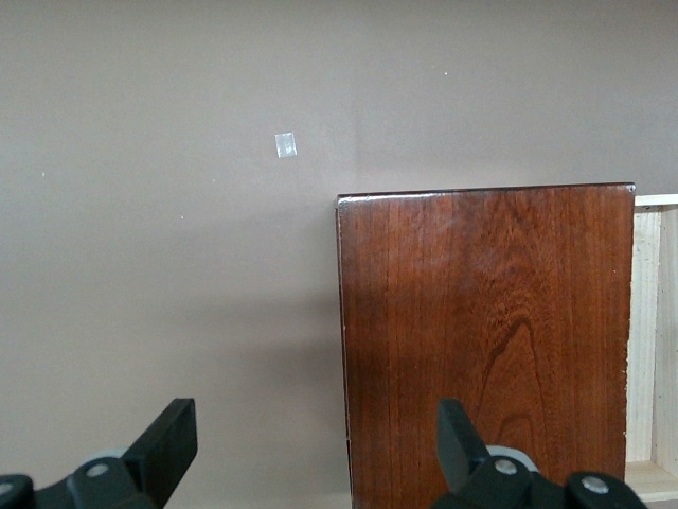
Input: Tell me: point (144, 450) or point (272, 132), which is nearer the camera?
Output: point (144, 450)
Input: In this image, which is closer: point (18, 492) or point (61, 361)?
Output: point (18, 492)
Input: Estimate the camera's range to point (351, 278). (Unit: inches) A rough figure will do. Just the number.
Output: 14
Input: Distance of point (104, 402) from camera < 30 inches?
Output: Yep.
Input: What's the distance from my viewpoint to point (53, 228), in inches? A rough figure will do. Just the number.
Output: 21
